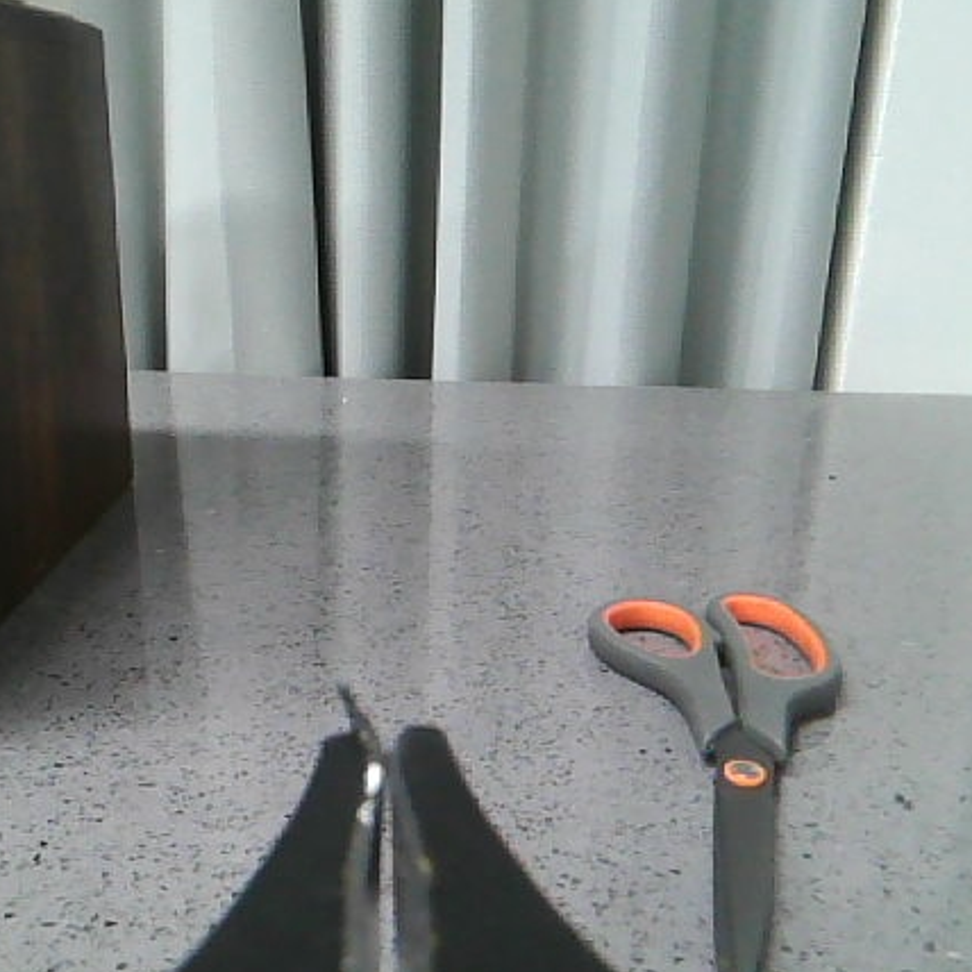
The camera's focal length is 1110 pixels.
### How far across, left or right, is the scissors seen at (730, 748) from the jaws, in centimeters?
right: 9.7

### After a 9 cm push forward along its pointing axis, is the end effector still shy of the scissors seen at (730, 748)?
Yep.

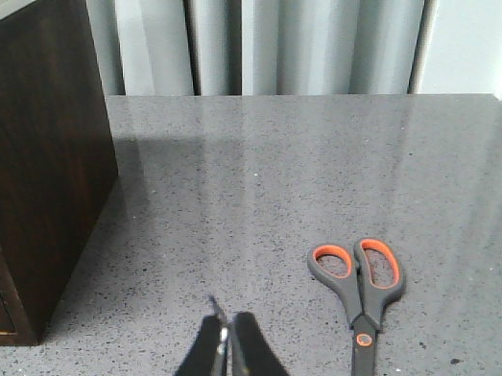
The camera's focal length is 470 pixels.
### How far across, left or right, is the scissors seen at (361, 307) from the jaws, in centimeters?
right: 10.3

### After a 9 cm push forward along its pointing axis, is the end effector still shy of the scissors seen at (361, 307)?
Yep.

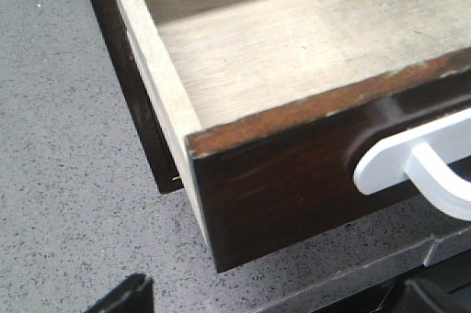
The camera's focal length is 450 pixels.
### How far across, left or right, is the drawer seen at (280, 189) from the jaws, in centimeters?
right: 0.1

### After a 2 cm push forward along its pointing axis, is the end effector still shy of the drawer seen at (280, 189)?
Yep.

